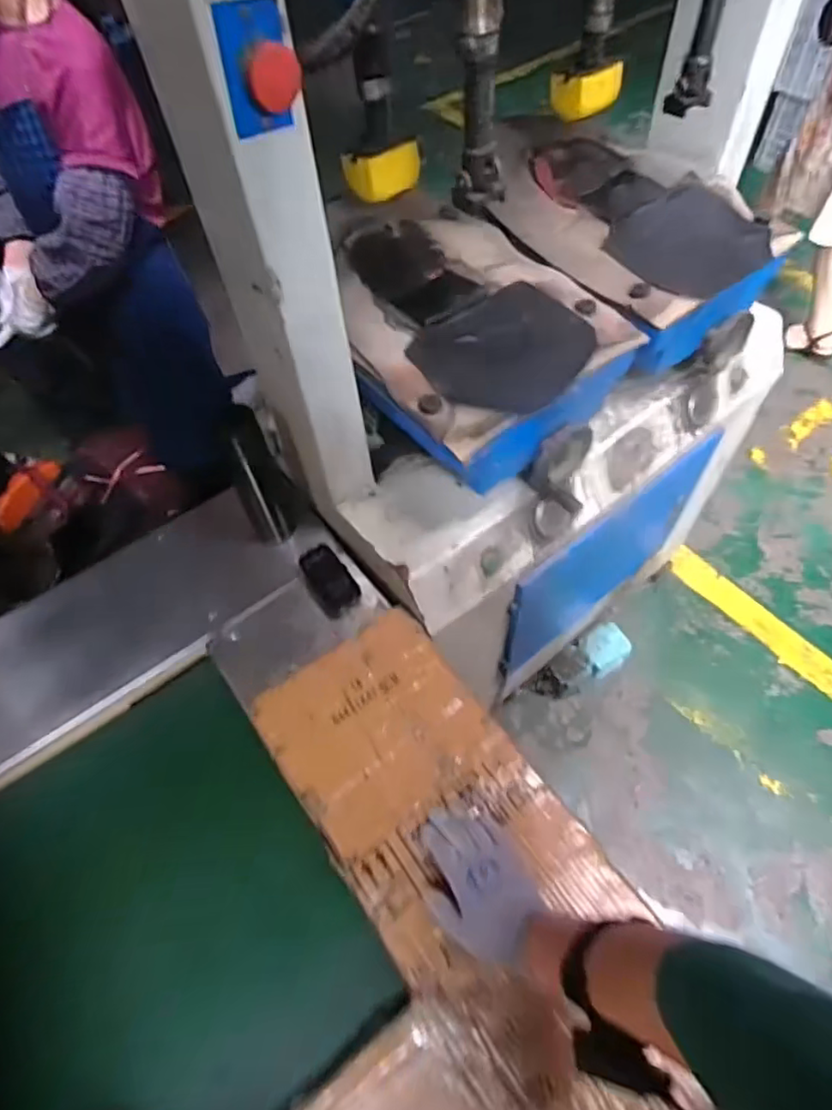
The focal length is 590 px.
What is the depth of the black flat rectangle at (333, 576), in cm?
82.7
